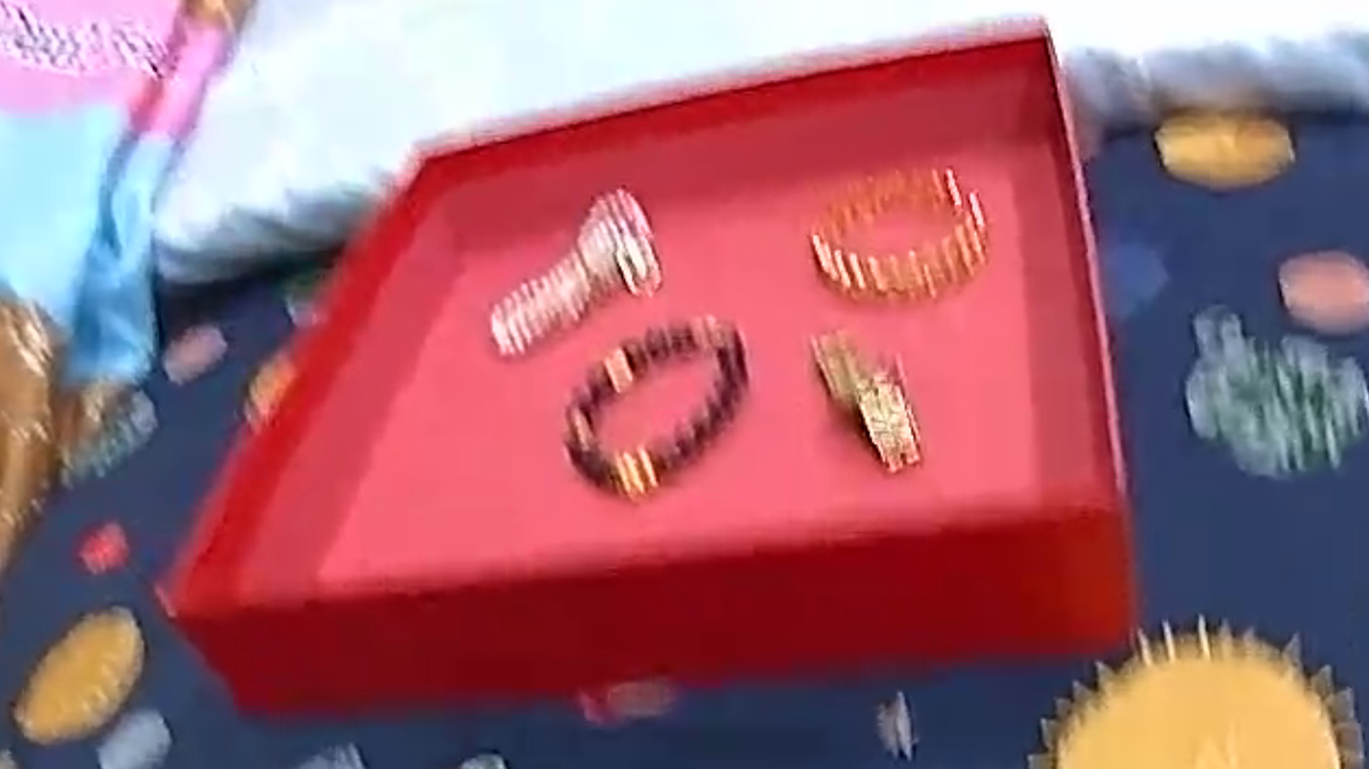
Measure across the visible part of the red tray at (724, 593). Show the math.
Physical size ≈ 25.6 cm
Edge pixels: (229, 463), (1107, 332)
Size in pixels = √((1107 - 229)² + (463 - 332)²) = 888 px
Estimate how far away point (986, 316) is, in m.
0.396
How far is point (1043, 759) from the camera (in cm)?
28.6
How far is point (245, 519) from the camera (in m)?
0.368
